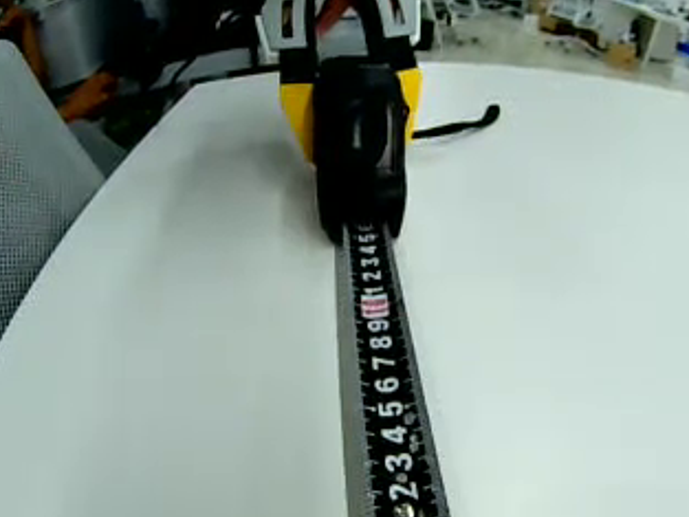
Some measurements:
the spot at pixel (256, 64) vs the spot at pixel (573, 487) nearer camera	spot at pixel (573, 487)
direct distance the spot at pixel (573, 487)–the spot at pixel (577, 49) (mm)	4641
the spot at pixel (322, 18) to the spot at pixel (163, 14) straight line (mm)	1136
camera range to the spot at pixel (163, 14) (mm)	1136
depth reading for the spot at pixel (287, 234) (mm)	250
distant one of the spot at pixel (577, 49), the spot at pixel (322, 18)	spot at pixel (577, 49)
